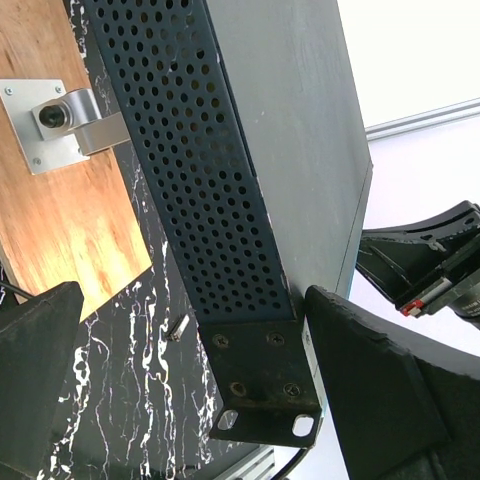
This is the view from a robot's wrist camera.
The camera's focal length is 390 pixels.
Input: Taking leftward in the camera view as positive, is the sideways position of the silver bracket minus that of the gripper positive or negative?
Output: Positive.
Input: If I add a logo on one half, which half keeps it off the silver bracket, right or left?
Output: Right.
